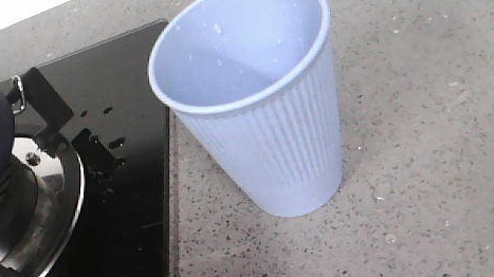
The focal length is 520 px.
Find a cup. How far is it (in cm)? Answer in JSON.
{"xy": [240, 66], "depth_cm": 27.8}
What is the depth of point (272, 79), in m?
0.288
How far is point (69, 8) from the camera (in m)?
0.523
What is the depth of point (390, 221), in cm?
26.8
